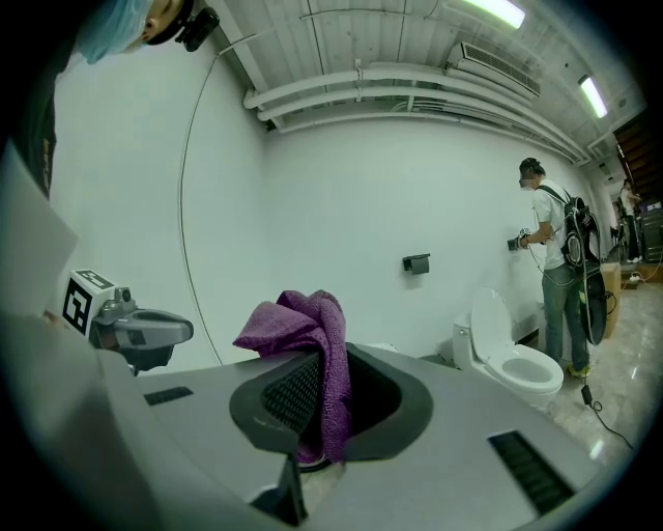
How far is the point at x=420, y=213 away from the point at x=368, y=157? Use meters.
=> 0.662m
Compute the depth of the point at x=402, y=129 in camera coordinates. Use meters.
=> 1.179m
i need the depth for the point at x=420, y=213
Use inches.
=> 44.1in
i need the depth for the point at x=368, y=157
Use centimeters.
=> 119.6cm
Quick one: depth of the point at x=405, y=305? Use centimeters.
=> 109.6cm
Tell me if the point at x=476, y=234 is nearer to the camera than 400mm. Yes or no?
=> no
